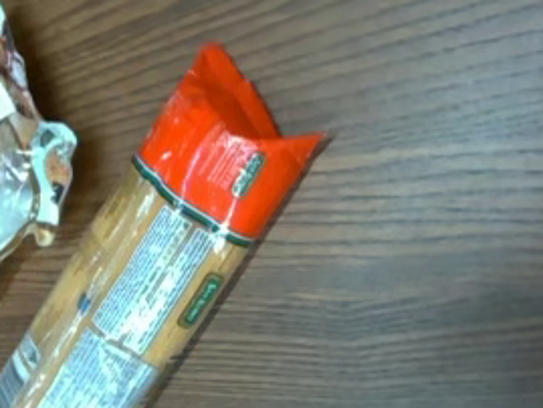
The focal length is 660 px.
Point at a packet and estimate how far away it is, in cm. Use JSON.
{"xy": [216, 168], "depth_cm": 31.8}
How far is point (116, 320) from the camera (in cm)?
33.4
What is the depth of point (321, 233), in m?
0.34
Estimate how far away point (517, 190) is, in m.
0.30
